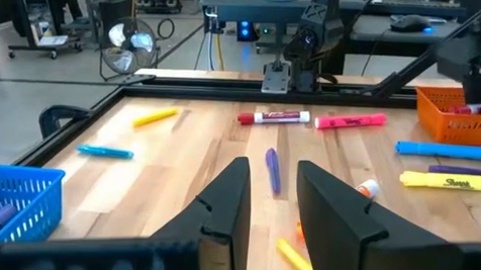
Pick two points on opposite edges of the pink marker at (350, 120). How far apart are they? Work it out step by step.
Real span ≈ 11.5 cm
Endpoints: (315, 123), (385, 119)
Apparent span = √((385 − 315)² + (123 − 119)²) = 70 px
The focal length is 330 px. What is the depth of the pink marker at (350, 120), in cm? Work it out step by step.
Distance = focal length × real span / apparent span = 330 × 11.5 / 70 = 54.2 cm
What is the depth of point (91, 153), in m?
0.456
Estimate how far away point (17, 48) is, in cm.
369.8
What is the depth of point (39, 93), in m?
2.705
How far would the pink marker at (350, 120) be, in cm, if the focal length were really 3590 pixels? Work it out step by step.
Distance = focal length × real span / apparent span = 3590 × 11.5 / 70 = 589.8 cm
